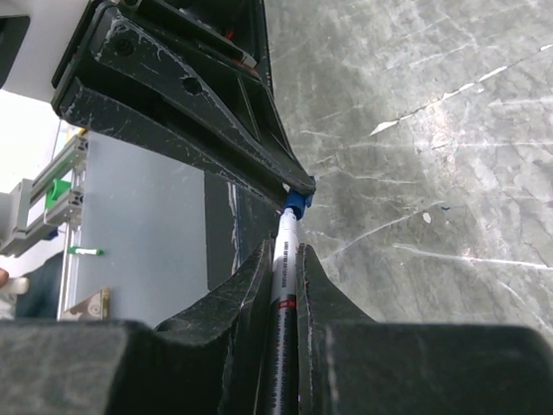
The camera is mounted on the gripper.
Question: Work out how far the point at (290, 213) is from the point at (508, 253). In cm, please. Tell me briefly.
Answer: Somewhere around 14.6 centimeters.

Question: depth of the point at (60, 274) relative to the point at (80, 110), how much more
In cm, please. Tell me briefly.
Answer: By about 62.7 centimeters.

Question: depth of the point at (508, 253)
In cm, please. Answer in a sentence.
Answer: It's 23.3 centimeters away.

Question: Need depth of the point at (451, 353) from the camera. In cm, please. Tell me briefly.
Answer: Roughly 3.1 centimeters from the viewpoint.

